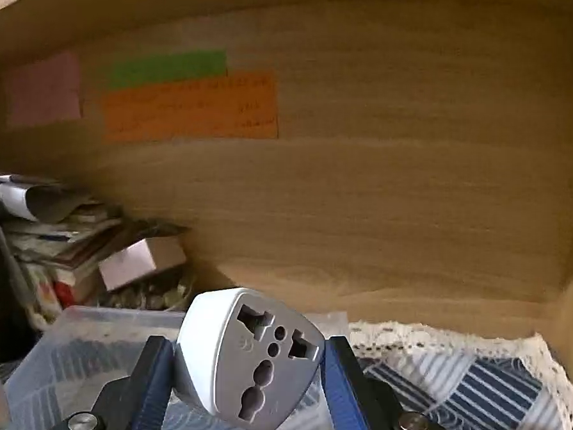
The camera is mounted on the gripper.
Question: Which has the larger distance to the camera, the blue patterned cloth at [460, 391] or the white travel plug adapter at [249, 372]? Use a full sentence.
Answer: Between the blue patterned cloth at [460, 391] and the white travel plug adapter at [249, 372], the more distant from the lens is the blue patterned cloth.

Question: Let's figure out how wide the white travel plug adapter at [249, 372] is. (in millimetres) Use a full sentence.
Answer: In reality, the white travel plug adapter at [249, 372] is 42 mm wide.

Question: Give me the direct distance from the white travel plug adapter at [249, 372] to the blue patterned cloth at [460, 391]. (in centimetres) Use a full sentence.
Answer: The actual distance between the white travel plug adapter at [249, 372] and the blue patterned cloth at [460, 391] is close to 28.5 cm.

